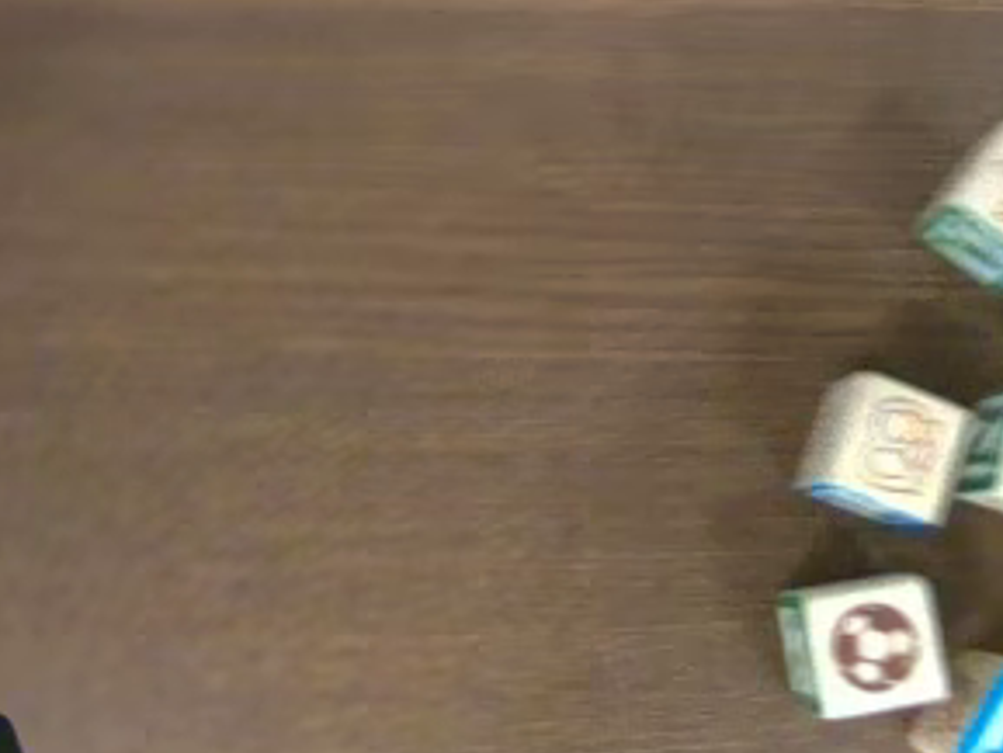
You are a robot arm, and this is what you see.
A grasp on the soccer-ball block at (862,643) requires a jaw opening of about 1.5 inches.
